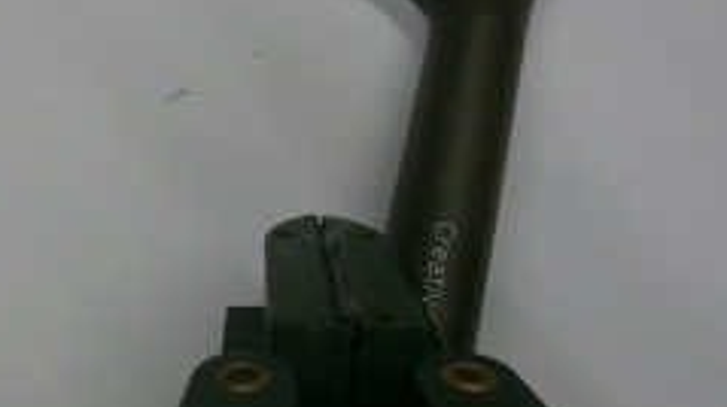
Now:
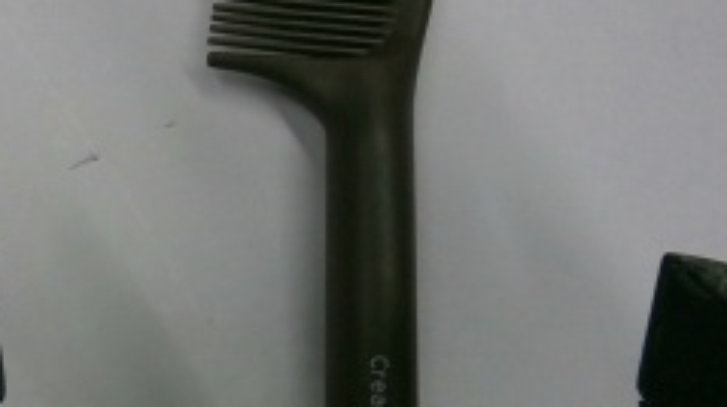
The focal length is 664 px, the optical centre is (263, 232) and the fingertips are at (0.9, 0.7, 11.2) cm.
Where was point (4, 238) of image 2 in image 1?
[102, 173]
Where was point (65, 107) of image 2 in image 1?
[151, 47]
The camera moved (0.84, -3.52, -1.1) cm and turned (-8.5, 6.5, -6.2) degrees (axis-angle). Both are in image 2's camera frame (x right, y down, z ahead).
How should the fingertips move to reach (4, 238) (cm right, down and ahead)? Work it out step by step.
Match in image 1: (102, 173)
Lens distortion: small
With the camera's turn undone = (102, 173) rotated by (8.5, -6.5, 6.2) degrees = (27, 45)
Parallax in y = 45 − 238 = -193 px
Pixels from centre = 45 − 232 = -187 px
Depth = (focal length × move down − pixels from centre × move ahead) ÷ parallax = (664 × (-3.52) − (-187) × (-1.1)) ÷ (-193) = (-2337.28 − 205.7) ÷ (-193) = -2542.98 ÷ (-193) = 13.2 cm
Right of the camera = (x − centre x) × depth ÷ focal length = (4 − 263) × 13.2 ÷ 664 = -5.1 cm
Down from the camera = (y − centre y) × depth ÷ focal length = (238 − 232) × 13.2 ÷ 664 = 0.1 cm
From the fingertips = (right, down, depth) − fingertips = (-5.1, 0.1, 13.2) − (0.9, 0.7, 11.2) = (-6.0, -0.6, 2.0) cm
Would closing now pinch that exact spot? no
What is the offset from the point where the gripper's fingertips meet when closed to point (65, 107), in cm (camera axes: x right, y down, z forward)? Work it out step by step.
Match in image 1: (151, 47)
Lens distortion: small
With the camera's turn undone = (151, 47) rotated by (8.5, -6.5, 6.2) degrees = (91, -87)
Parallax in y = -87 − 107 = -194 px
Pixels from centre = -87 − 232 = -319 px
Depth = (focal length × move down − pixels from centre × move ahead) ÷ parallax = (664 × (-3.52) − (-319) × (-1.1)) ÷ (-194) = (-2337.28 − 350.9) ÷ (-194) = -2688.18 ÷ (-194) = 13.9 cm
Right of the camera = (x − centre x) × depth ÷ focal length = (65 − 263) × 13.9 ÷ 664 = -4.1 cm
Down from the camera = (y − centre y) × depth ÷ focal length = (107 − 232) × 13.9 ÷ 664 = -2.6 cm
From the fingertips = (right, down, depth) − fingertips = (-4.1, -2.6, 13.9) − (0.9, 0.7, 11.2) = (-5.0, -3.3, 2.7) cm
Would closing now pinch that exact spot? no
